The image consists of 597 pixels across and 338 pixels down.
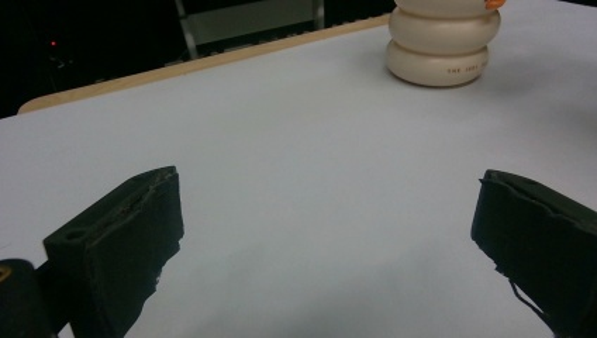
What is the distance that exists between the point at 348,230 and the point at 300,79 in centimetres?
21.2

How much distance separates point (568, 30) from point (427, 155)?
1.165 feet

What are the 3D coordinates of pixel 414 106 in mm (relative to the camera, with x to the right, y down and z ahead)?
(108, -59, 284)

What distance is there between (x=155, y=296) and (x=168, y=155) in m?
0.124

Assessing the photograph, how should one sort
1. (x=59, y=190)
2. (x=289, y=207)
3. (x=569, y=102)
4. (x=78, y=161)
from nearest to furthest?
(x=289, y=207) < (x=59, y=190) < (x=78, y=161) < (x=569, y=102)

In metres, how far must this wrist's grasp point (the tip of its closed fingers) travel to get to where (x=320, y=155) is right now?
0.127

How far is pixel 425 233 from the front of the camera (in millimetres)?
179

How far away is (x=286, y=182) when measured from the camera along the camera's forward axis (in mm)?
218

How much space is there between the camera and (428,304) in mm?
147

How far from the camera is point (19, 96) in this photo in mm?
1101

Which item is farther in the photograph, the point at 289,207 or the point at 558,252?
the point at 289,207

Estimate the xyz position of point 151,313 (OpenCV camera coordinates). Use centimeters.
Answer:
(-7.4, 7.3, 15.3)

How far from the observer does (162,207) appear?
78 millimetres

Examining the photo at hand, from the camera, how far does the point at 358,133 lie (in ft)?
0.846

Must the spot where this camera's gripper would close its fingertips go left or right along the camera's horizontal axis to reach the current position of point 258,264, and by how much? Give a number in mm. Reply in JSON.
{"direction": "left", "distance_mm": 32}

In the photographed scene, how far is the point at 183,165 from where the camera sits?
240mm

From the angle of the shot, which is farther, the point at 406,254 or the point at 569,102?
the point at 569,102

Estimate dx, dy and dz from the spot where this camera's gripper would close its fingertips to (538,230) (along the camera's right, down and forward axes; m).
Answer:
(0.045, 0.007, -0.044)

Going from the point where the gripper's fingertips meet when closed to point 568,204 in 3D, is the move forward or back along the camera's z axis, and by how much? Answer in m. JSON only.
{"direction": "back", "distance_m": 0.046}

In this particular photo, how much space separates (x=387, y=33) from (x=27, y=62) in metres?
1.259

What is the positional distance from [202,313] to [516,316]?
0.149 meters

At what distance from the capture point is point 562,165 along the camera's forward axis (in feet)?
0.699

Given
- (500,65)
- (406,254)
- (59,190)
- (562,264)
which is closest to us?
(562,264)

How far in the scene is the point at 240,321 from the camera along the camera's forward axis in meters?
0.148

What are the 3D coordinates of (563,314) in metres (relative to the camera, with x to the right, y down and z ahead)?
(0.057, 0.031, 0.066)

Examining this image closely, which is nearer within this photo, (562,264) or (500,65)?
(562,264)

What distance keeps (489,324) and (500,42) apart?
0.381 meters
